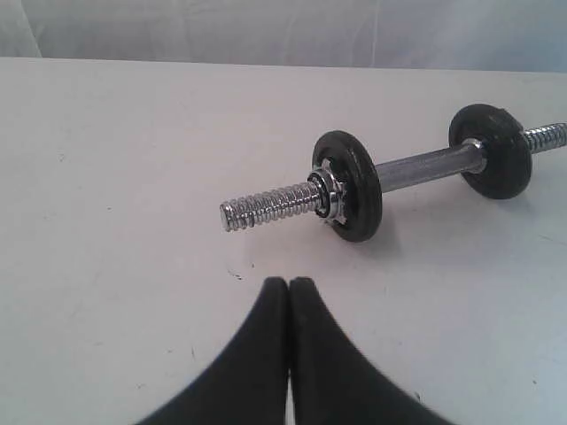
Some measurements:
range to point 399,57	72.6 centimetres
the table seen at 107,221 camera distance	37.5 centimetres
